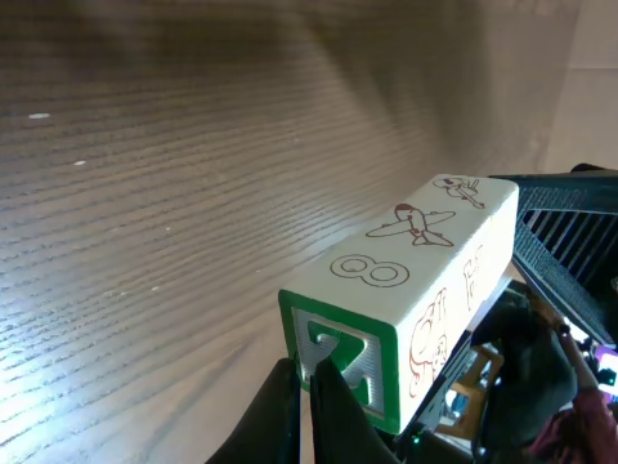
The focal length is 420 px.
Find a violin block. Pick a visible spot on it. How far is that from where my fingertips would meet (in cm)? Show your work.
Where the fingertips would meet: at (302, 380), depth ≈ 9.5 cm
Violin block: at (379, 303), depth ≈ 9.0 cm
Forward = object depth − fingertip depth = 9.0 − 9.5 = -0.5 cm
Right of the fingertips ≈ 1.7 cm
Down from the fingertips ≈ -1.8 cm
Distance = √(forward² + right² + down²) = √((-0.5)² + 1.7² + (-1.8)²) = 2.5 cm
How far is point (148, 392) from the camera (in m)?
0.18
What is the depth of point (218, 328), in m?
0.20
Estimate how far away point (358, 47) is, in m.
0.23
